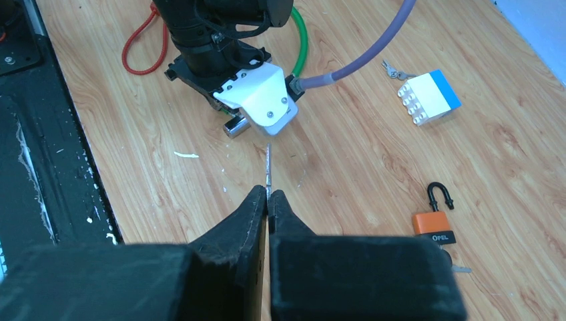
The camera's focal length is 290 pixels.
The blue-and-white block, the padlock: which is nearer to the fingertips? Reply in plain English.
The padlock is closer.
